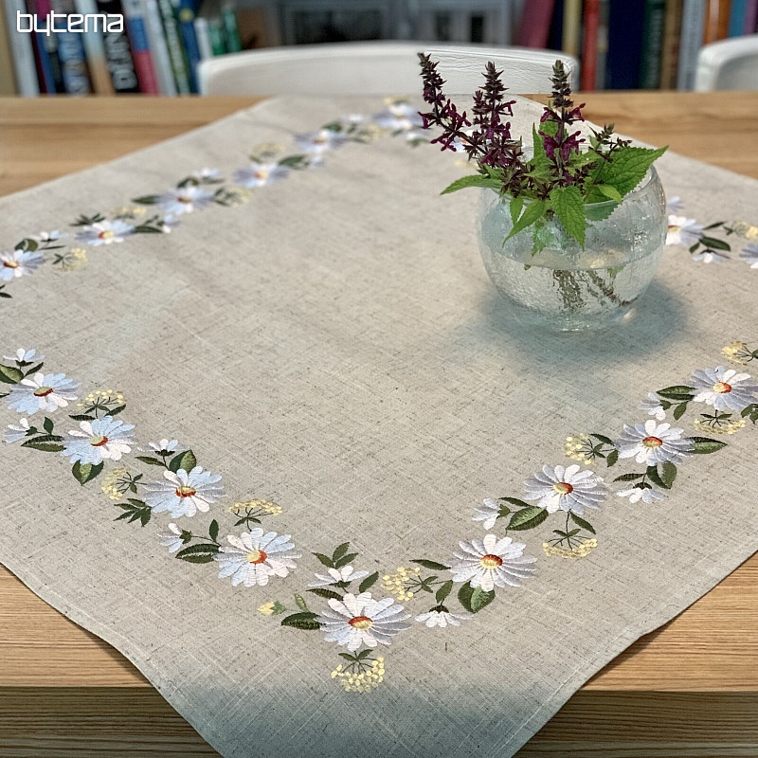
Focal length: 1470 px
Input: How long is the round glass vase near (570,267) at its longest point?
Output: 15.0 cm.
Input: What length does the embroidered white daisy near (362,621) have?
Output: 6.5 cm.
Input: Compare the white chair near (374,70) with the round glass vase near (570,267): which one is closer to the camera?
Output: The round glass vase.
